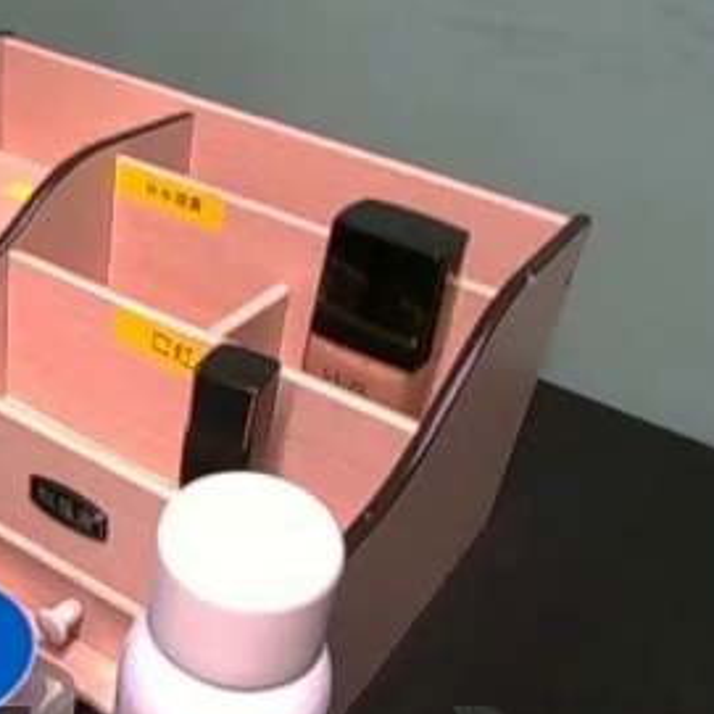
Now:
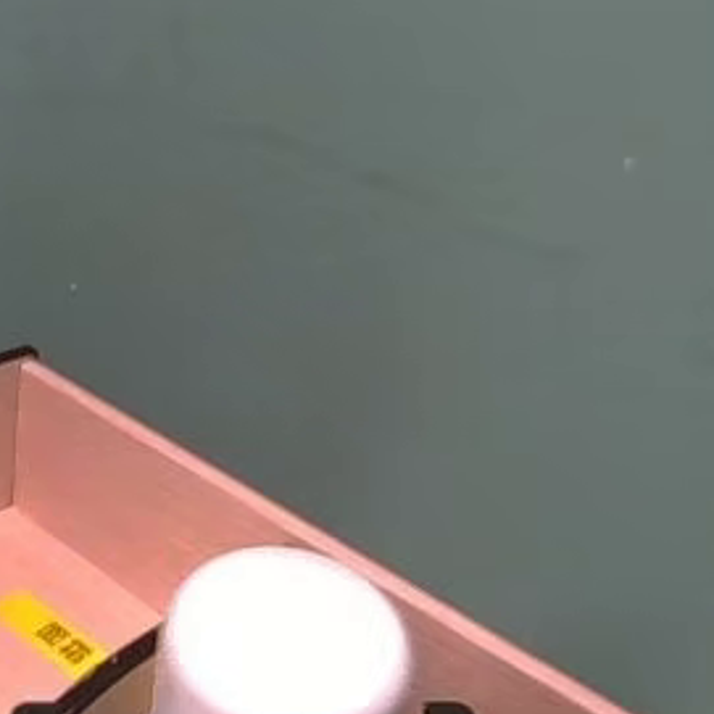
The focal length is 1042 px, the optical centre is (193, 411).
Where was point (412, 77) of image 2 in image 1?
out of view
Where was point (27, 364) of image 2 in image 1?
[7, 40]
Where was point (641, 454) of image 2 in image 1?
[414, 96]
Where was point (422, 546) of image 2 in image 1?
hidden
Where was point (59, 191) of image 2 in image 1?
out of view
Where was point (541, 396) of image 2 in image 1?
[349, 68]
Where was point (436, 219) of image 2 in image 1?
out of view
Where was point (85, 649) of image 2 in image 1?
hidden
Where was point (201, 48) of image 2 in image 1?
out of view
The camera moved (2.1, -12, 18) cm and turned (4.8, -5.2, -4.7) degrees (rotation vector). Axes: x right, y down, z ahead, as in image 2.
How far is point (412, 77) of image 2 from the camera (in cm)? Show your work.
Same point in image 1: out of view, so can't triangulate
Estimated depth: about 36.4 cm
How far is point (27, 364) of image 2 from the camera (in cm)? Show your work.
Same point in image 1: (7, 40)
Lens distortion: small
Corrected for the turn = (7, 40) rotated by (-4.8, 5.2, 4.7) degrees = (133, 129)
Parallax in y = 129 - 364 = -235 px
Pixels from centre = 129 - 411 = -282 px
Depth = (focal length * move down - pixels from centre * move ahead) / parallax = (1042 * (-12) - (-282) * 18) / (-235) = (-12504 - (-5076)) / (-235) = -7428 / (-235) = 31.6 cm
